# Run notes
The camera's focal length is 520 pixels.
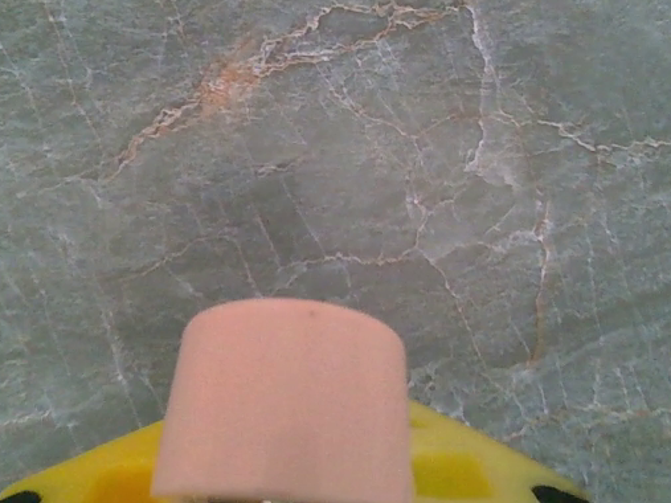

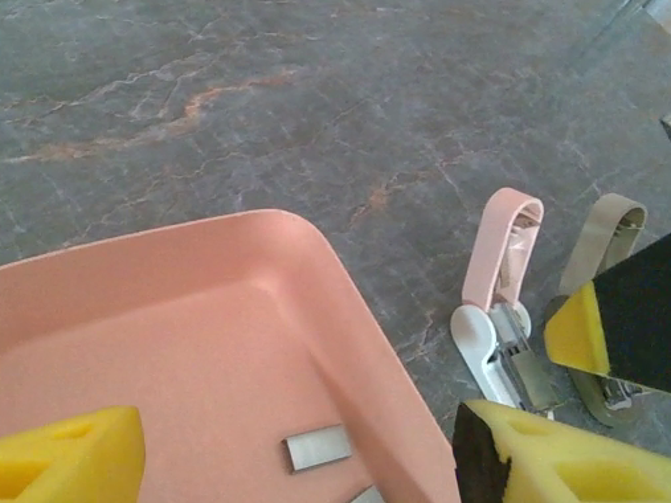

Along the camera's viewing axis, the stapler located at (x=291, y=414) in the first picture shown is 2.0 in out.
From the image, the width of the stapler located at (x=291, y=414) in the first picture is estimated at 1.1 in.
